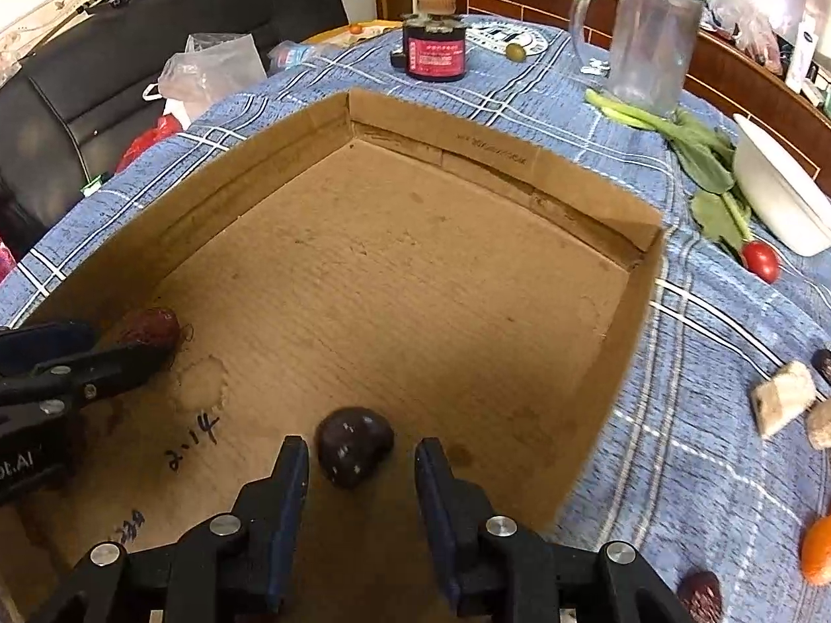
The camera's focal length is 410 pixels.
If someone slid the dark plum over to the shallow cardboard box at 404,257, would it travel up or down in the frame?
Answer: up
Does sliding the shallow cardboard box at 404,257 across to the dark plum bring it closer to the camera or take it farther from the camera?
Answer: closer
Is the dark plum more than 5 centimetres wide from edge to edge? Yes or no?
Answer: no
